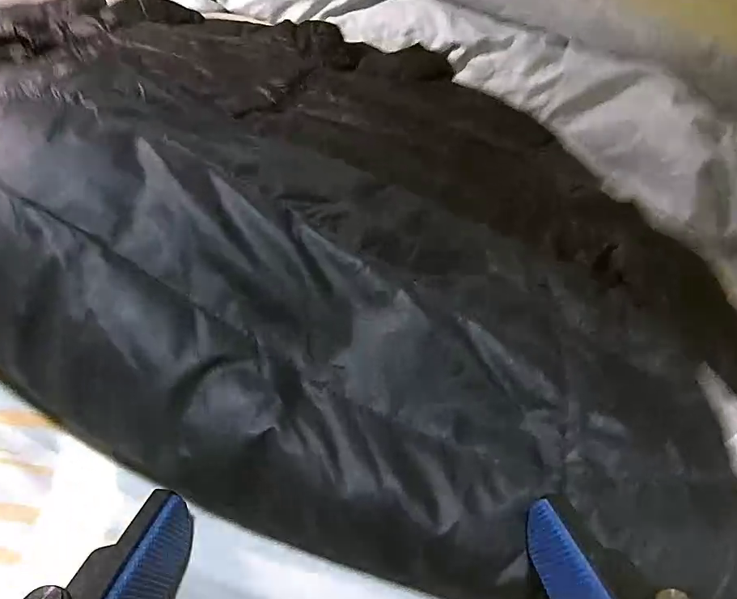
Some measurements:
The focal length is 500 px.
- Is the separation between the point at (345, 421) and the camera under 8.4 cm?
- No.
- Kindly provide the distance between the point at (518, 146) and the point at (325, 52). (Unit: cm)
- Roughly 21.0 cm in a straight line.
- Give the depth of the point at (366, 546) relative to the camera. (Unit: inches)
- The camera is 4.3 in from the point at (366, 546).
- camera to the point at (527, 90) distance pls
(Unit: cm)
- Maybe 54.6 cm.
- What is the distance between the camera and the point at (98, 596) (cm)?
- Close to 6.2 cm.
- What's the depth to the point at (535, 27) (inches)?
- Close to 22.2 in.
